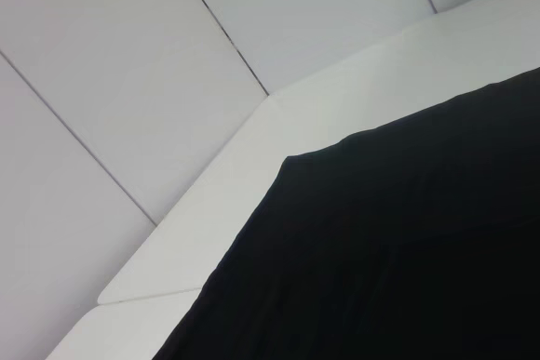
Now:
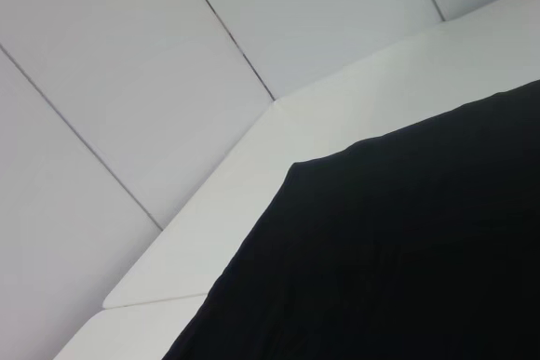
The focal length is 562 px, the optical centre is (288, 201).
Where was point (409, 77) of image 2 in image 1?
[402, 70]
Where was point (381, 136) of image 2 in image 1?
[374, 128]
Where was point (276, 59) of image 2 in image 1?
[269, 53]
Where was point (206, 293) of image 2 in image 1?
[199, 288]
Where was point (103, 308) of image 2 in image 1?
[98, 304]
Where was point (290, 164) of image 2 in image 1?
[283, 158]
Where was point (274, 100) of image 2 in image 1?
[268, 95]
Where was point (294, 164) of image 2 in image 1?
[288, 157]
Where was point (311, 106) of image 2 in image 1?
[305, 101]
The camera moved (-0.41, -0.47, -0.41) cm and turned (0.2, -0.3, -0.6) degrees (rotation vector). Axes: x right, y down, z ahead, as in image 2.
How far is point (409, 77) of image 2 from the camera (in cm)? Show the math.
In image 1: (402, 70)
Lens distortion: small
Corrected for the turn = (402, 70) rotated by (-0.2, 0.3, 0.6) degrees = (406, 73)
Disparity in y = 73 - 77 = -4 px, too small to triangulate
Depth ≈ 83.7 cm
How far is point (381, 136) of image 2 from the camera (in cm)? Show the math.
In image 1: (374, 128)
Lens distortion: small
Corrected for the turn = (374, 128) rotated by (-0.2, 0.3, 0.6) degrees = (378, 131)
Disparity in y = 131 - 136 = -5 px, too small to triangulate
Depth ≈ 71.7 cm
